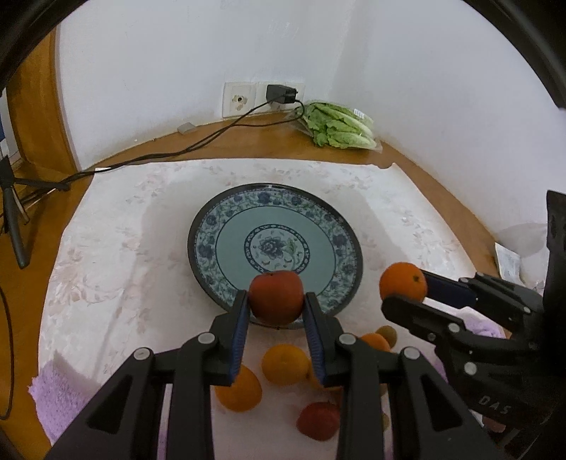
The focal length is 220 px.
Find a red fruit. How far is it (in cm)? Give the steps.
Location: (276, 294)
Endpoints: (248, 298), (303, 298)
Size in the image = 303 - 248 = 55 px
Actual size ≈ 2.8 cm
Distance from the camera = focal length × actual size / size in the image = 220 × 2.8 / 55 = 11.2 cm
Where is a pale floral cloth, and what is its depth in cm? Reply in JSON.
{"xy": [124, 289], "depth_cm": 16.3}
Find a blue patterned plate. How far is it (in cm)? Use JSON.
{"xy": [254, 229], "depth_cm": 23.2}
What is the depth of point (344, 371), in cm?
6.5
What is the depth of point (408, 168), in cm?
47.7
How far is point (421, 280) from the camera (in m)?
0.11
